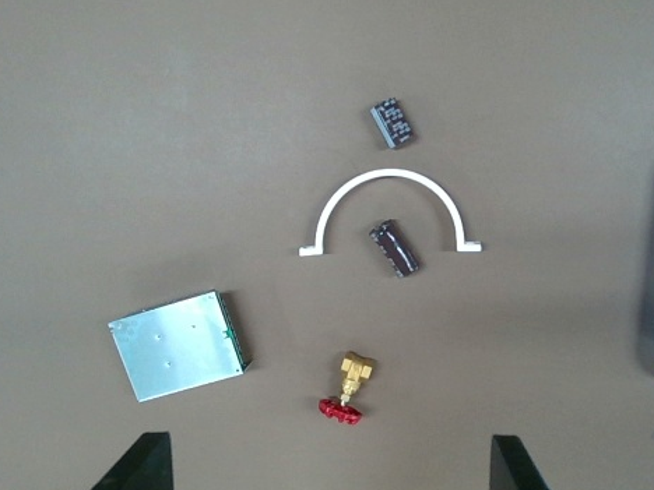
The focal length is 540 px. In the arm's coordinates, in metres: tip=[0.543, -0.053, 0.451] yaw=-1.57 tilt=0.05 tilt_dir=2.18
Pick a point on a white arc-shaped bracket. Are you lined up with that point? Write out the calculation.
White arc-shaped bracket: pixel (464, 246)
Where the gripper would land: (373, 267)
Error right in the picture: about 0.099 m
Error up in the picture: about 0.024 m
Picture right, in the arm's axes = (cos(yaw), sin(yaw)) = (cos(-1.57), sin(-1.57)) = (0.001, -1.000)
Picture up, in the arm's axes = (-sin(yaw), cos(yaw)) = (1.000, 0.001)
Move = error right * picture right + error up * picture up = 0.099 * (0.001, -1.000) + 0.024 * (1.000, 0.001) = (0.024, -0.099) m
Target = tip + move = (0.543, -0.053) + (0.024, -0.099) = (0.567, -0.152) m
Distance to move = sqrt(0.024^2 + (-0.099)^2) = 0.102 m
Lined up (within 0.02 m)? 0.102 >= 0.02, so no
